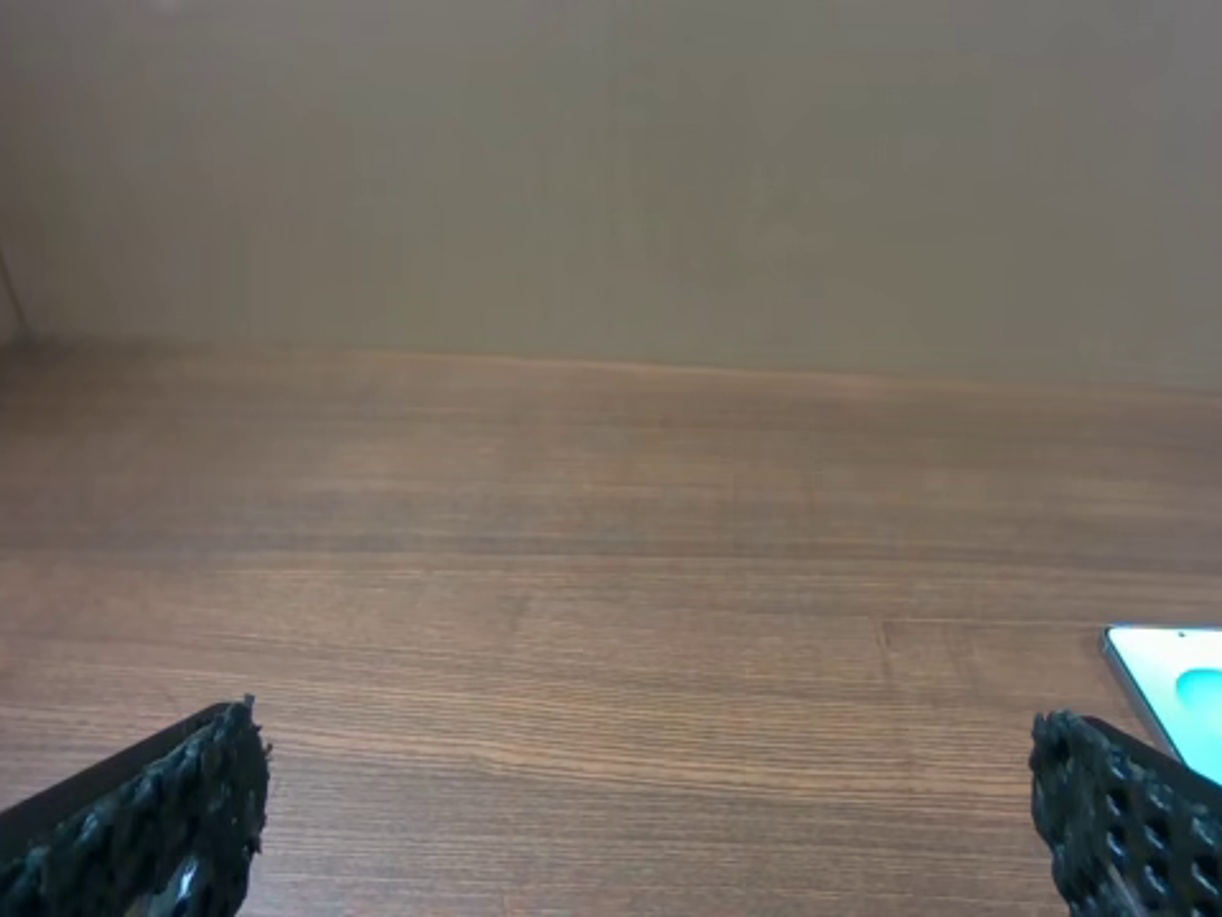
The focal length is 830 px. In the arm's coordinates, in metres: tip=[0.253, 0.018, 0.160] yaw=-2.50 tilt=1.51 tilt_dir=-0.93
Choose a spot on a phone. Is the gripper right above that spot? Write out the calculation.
Phone: at (1215, 691)
Going straight down, the gripper lands: below the picture
Error right in the picture ≈ 0.234 m
Error up in the picture ≈ 0.182 m
Picture right, in the arm's axes = (cos(yaw), sin(yaw)) = (cos(-2.50), sin(-2.50)) = (-0.801, -0.598)
Picture up, in the arm's axes = (-sin(yaw), cos(yaw)) = (0.598, -0.801)
Move = error right × picture right + error up × picture up = 0.234 × (-0.801, -0.598) + 0.182 × (0.598, -0.801) = (-0.079, -0.286) m
Target = tip + move = (0.253, 0.018) + (-0.079, -0.286) = (0.174, -0.268) m
Length of the move = √((-0.079)² + (-0.286)²) = 0.297 m
Lined up (within 0.02 m)? 0.297 ≥ 0.02, so no
